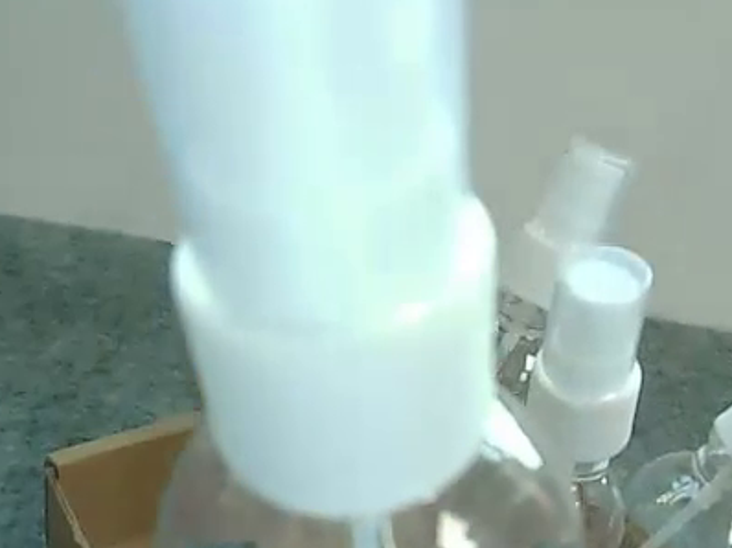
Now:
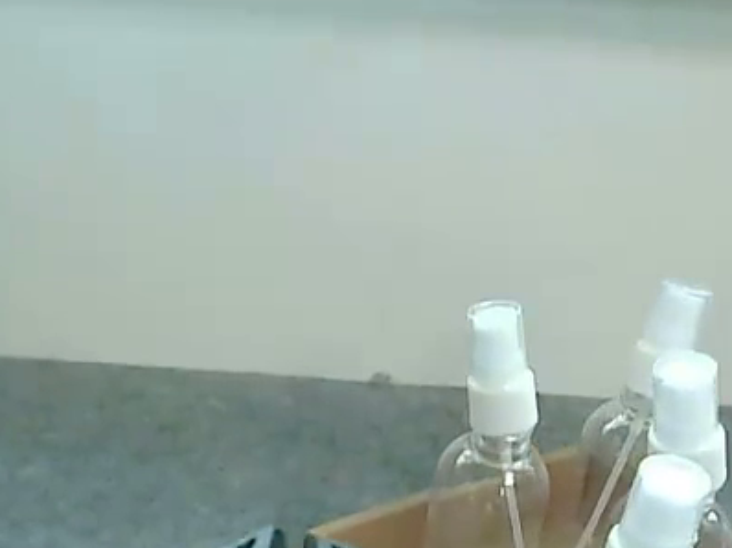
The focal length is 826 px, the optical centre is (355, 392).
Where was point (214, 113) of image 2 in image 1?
out of view
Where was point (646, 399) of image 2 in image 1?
[528, 306]
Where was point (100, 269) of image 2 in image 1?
out of view
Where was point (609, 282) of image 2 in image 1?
[486, 148]
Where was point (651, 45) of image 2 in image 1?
out of view
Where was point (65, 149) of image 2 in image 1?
out of view
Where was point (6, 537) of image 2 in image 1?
out of view
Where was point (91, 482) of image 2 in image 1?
out of view
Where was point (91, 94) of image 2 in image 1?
out of view
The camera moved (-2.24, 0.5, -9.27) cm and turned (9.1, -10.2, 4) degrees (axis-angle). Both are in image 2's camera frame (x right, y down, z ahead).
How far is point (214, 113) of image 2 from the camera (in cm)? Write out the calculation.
Match in image 1: out of view, so can't triangulate
Estimated depth: about 43.1 cm
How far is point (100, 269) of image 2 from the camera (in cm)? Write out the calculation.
Match in image 1: out of view, so can't triangulate
Estimated depth: about 48.0 cm
